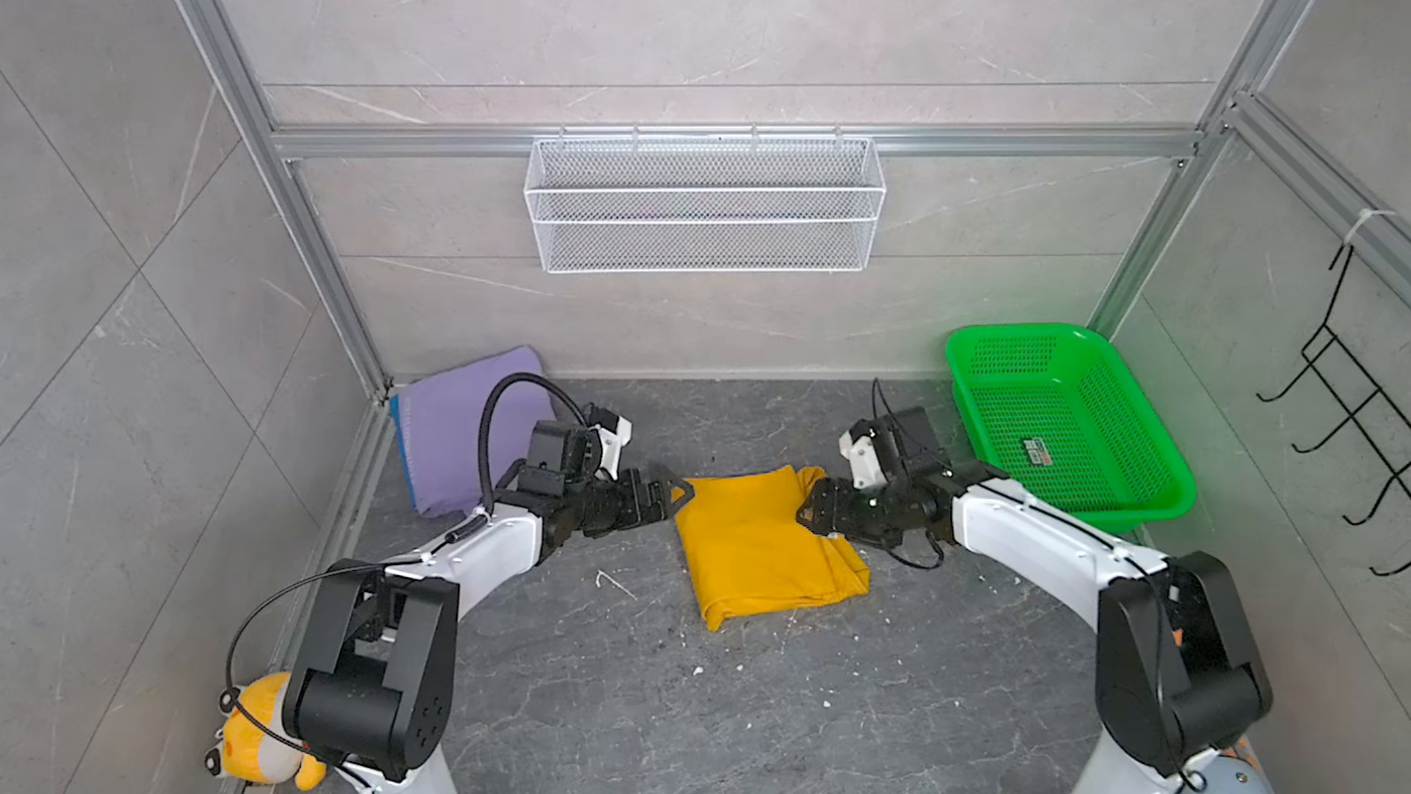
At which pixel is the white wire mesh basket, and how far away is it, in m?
(587, 213), 0.900 m
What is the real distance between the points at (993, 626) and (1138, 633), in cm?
49.8
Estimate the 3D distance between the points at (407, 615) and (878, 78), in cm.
79.8
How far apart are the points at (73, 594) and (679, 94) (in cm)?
82.2
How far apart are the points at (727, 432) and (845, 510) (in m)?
0.362
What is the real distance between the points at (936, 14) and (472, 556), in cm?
77.6
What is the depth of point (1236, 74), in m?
0.872
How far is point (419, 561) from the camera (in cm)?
54.8
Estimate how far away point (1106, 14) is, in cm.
84.2
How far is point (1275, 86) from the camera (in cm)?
86.0
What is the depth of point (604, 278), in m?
1.112
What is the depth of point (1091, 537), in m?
0.564
